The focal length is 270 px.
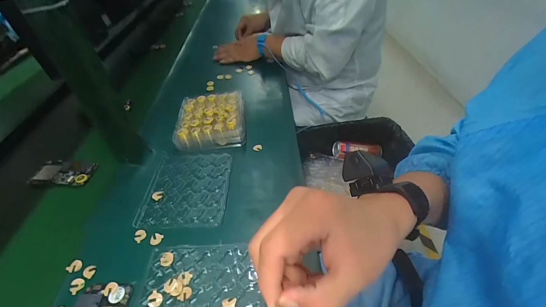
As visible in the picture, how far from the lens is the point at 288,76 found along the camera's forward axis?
86.1 centimetres

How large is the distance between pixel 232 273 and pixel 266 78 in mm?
571

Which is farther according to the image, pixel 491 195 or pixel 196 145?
pixel 196 145

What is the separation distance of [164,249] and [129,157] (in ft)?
0.701

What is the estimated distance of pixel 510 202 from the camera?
0.728 feet

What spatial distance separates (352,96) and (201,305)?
775 mm

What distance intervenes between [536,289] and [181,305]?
352 millimetres

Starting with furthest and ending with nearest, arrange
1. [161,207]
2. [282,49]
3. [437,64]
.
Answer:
[437,64]
[282,49]
[161,207]

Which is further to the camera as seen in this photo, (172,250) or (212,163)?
(212,163)

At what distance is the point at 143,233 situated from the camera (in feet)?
1.409

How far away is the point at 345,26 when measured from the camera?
68.7 cm

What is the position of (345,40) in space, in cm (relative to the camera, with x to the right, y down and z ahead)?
(18.8, -29.5, 70.3)

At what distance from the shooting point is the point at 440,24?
1.063m

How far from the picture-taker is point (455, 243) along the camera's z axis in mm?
291

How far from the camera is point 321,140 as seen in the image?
0.849m

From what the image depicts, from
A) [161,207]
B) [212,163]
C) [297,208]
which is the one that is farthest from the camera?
[212,163]

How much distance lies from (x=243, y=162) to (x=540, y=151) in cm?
41.5

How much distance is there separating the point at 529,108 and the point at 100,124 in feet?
1.875

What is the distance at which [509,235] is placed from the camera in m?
0.218

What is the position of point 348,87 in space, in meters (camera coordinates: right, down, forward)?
(0.249, -0.219, 0.895)

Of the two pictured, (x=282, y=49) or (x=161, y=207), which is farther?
(x=282, y=49)

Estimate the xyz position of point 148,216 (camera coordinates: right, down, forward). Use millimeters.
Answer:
(-206, 105, 449)

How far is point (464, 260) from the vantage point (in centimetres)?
27.3
